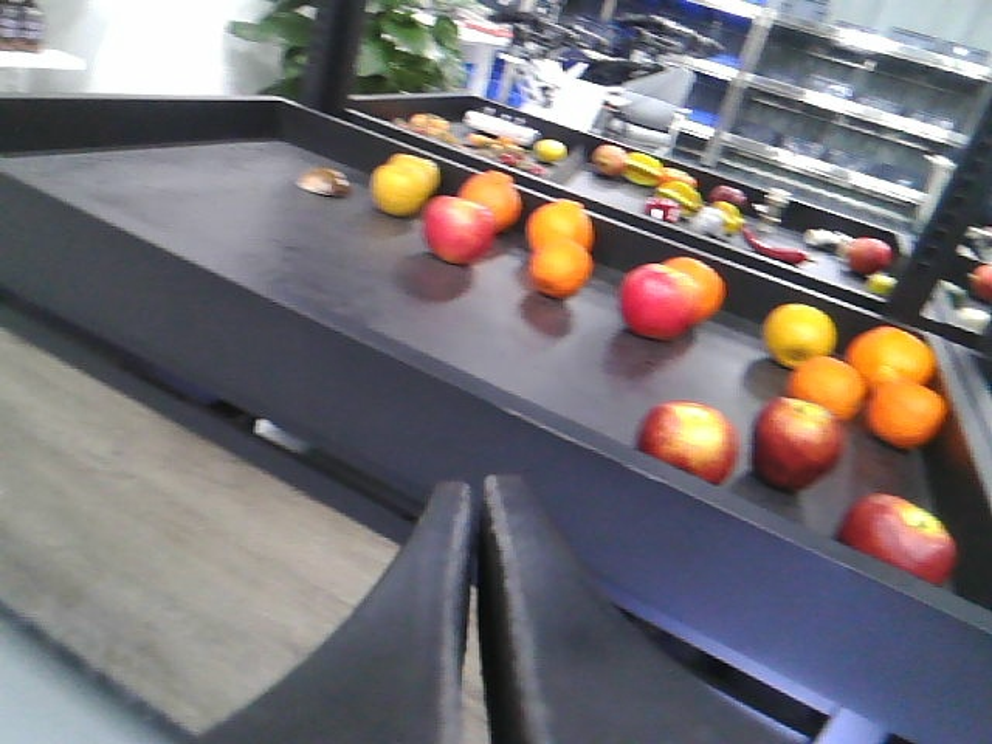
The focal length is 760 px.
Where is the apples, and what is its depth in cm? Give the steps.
Position in the image: (690, 437)
Opposite edges: (646, 416), (737, 456)
Span in pixels = √((737 − 646)² + (456 − 416)²) = 99 px
Actual span ≈ 7.4 cm
Depth = focal length × actual span ÷ span in pixels = 760 × 7.4 ÷ 99 = 56.8 cm
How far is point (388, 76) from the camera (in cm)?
270.2
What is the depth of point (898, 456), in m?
0.841
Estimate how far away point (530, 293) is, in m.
1.011
